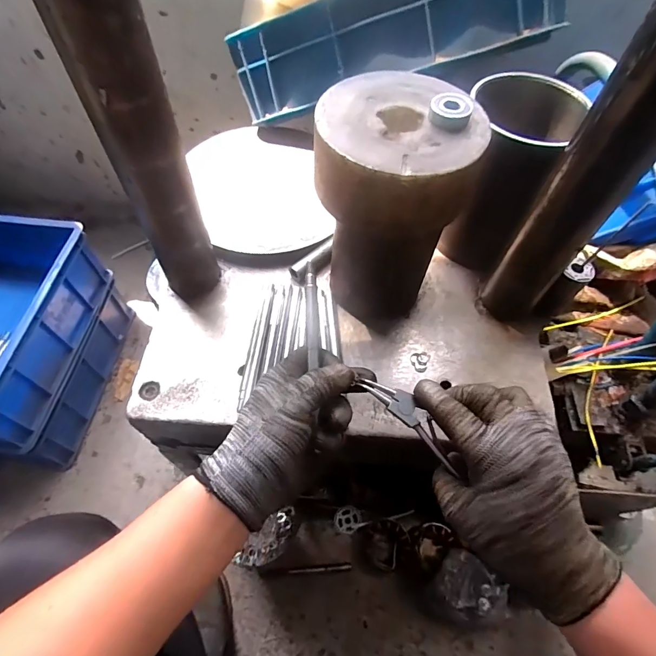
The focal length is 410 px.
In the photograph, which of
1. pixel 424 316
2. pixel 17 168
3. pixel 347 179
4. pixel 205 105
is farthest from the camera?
pixel 17 168

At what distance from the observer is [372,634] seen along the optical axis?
27.23 inches

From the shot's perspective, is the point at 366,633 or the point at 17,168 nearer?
the point at 366,633

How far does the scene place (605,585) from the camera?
0.260m

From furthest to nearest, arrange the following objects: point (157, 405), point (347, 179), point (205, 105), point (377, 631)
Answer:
point (205, 105) → point (377, 631) → point (157, 405) → point (347, 179)

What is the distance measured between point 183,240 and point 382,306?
0.752 ft

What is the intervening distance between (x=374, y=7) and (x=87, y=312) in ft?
2.366

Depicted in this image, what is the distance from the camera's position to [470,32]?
1.677ft

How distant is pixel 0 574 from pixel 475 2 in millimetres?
755

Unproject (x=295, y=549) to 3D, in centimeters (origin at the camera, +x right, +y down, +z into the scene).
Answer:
(-6.0, 40.5, 74.4)

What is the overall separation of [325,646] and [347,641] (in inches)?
1.50

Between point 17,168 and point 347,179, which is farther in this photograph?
point 17,168

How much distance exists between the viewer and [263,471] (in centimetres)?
29.2

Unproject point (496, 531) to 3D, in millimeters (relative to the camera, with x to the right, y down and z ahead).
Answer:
(114, 138, 276)

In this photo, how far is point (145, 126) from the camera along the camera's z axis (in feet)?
1.092

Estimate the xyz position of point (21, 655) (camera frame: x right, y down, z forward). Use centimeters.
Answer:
(-18.0, 19.3, 24.0)

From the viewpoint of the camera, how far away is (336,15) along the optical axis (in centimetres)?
52.6

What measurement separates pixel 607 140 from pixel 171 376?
45.4 centimetres

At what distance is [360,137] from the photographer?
0.328 metres

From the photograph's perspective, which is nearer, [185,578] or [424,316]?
[185,578]

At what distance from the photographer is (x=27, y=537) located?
1.105 ft

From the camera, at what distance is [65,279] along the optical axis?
732 mm

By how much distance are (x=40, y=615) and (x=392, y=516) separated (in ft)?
2.067
